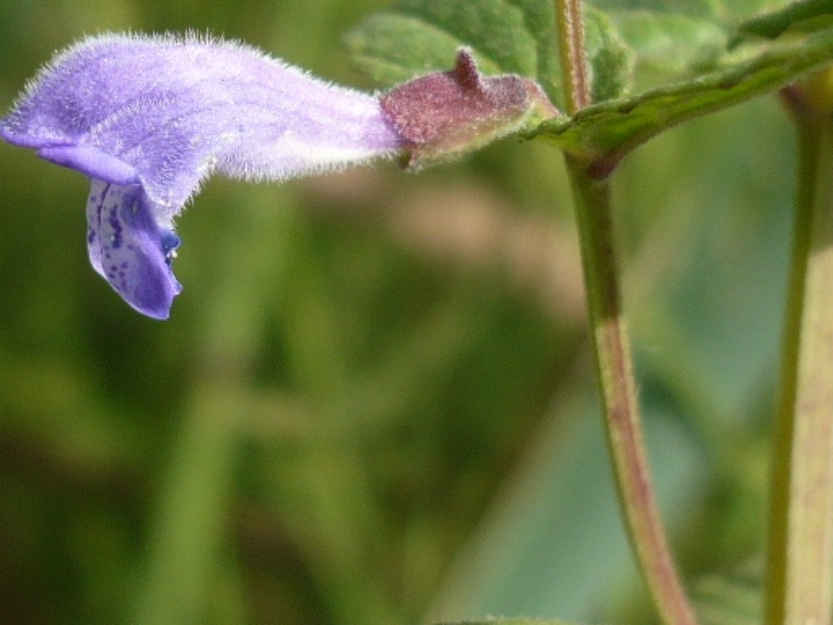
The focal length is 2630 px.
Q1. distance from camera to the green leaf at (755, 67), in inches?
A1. 3.6

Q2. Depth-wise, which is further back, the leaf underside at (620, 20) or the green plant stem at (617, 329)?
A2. leaf underside

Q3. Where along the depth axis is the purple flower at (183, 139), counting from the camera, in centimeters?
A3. 10.8

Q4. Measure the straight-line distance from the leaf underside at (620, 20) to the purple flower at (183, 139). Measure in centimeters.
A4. 2.5

